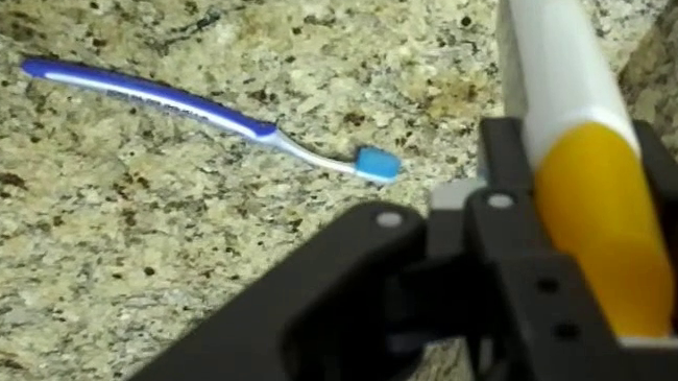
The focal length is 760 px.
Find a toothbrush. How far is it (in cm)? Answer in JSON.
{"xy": [377, 165], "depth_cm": 40.9}
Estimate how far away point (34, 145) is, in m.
0.364
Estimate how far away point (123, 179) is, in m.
0.386
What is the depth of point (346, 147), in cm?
40.1
